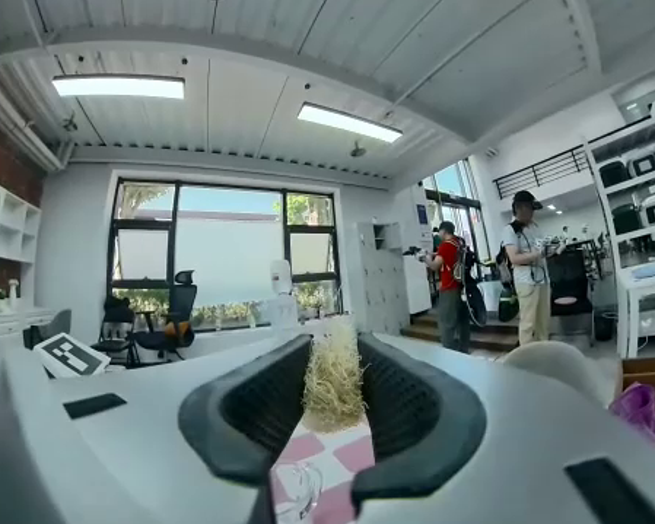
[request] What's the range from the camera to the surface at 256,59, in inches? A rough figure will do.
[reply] 48 in
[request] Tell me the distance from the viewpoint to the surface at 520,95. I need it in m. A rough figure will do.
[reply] 1.65 m
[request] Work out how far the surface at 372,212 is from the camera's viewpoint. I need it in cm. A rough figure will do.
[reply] 408 cm
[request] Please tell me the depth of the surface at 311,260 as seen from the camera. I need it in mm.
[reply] 3811 mm
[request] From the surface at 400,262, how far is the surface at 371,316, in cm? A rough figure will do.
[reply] 103 cm
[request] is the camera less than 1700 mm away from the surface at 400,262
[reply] no
